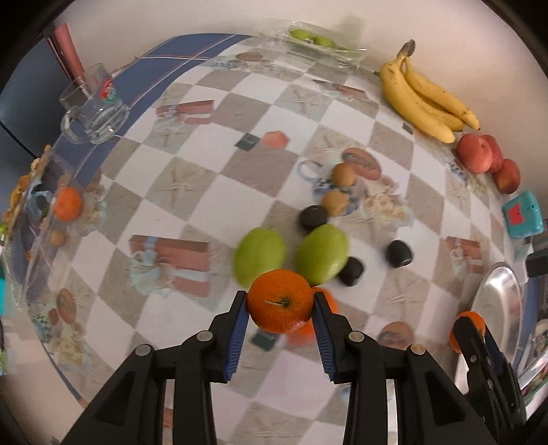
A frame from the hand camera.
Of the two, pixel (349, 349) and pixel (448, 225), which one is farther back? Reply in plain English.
I'd go with pixel (448, 225).
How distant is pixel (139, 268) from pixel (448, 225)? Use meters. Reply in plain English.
Around 0.367 meters.
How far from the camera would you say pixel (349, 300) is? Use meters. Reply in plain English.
0.182 meters from the camera.
